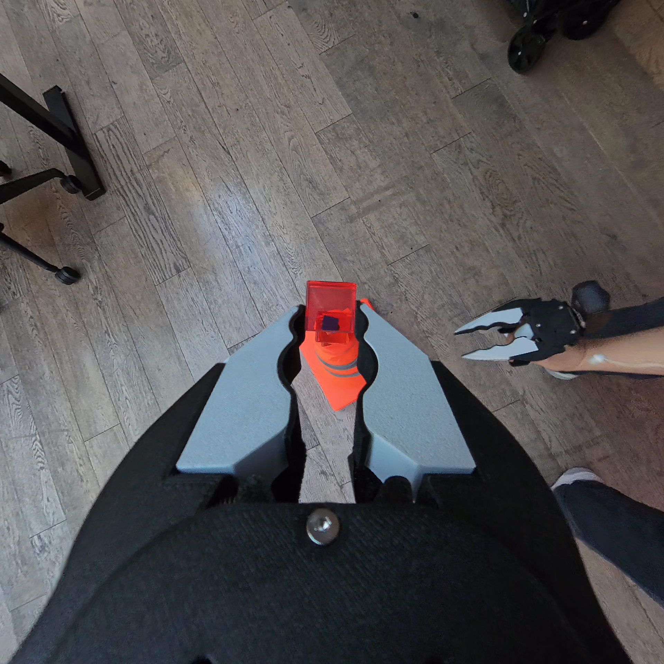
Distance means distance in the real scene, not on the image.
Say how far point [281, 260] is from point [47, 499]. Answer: They're about 1269 millimeters apart.
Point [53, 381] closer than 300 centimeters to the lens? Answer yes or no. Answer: Yes.
